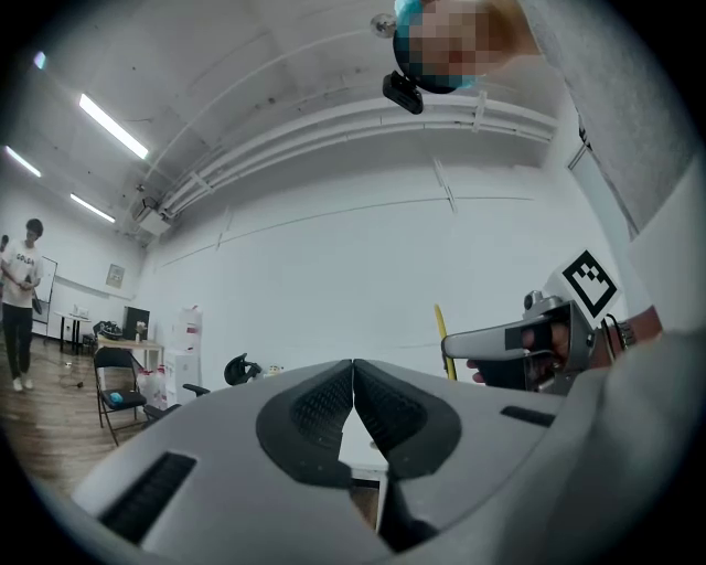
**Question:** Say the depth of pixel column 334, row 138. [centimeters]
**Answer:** It's roughly 121.6 centimeters from the lens.

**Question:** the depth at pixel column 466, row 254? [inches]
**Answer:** Roughly 40.2 inches from the viewpoint.

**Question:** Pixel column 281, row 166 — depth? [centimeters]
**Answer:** Looks like 187.6 centimeters.

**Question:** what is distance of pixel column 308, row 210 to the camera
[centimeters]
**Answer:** About 146.8 centimeters from the camera.

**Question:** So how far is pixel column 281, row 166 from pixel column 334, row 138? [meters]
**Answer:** Roughly 1.062 meters in a straight line.

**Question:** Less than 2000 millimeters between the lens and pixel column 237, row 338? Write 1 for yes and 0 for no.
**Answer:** 1

